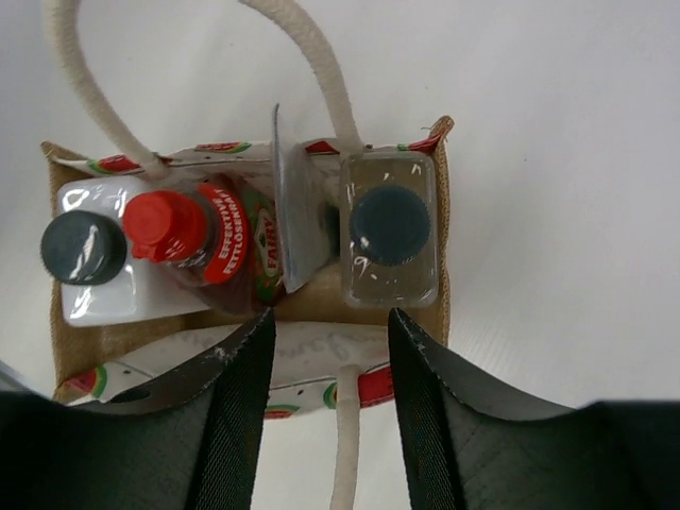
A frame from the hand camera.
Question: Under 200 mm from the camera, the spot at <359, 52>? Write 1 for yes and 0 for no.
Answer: 0

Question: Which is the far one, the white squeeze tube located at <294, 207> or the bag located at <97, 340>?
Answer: bag

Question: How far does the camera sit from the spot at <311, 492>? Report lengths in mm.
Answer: 348

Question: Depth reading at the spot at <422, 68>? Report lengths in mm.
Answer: 361

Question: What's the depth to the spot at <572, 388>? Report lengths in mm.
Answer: 336

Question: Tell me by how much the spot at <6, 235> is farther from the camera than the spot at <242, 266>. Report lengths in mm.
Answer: 166

